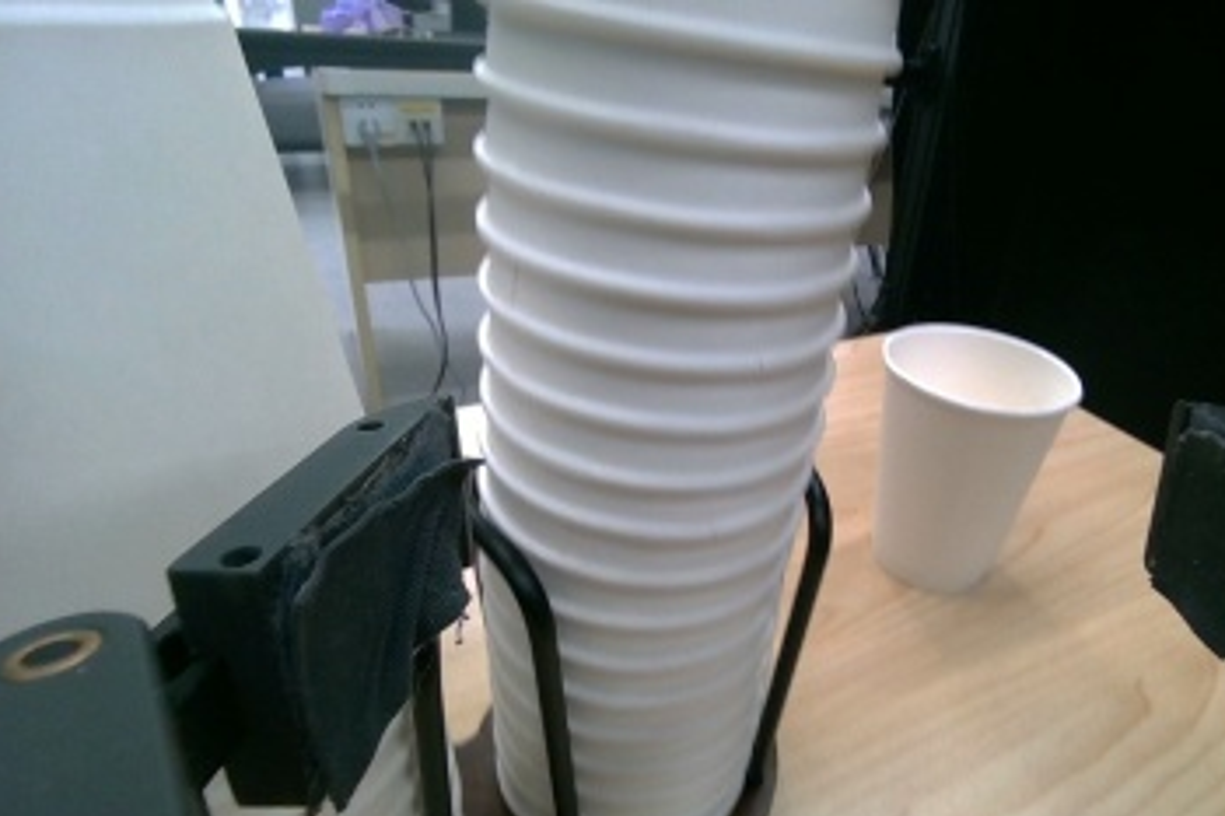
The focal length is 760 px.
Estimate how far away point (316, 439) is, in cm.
13.7
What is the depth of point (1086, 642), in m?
0.351
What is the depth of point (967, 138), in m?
1.458
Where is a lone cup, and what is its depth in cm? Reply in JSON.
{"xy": [960, 457], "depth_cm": 32.5}
